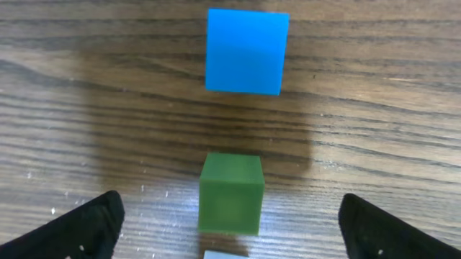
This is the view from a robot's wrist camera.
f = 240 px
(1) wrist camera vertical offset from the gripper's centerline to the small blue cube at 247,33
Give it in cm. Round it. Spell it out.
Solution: Up seven centimetres.
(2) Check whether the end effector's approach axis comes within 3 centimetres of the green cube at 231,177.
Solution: Yes.
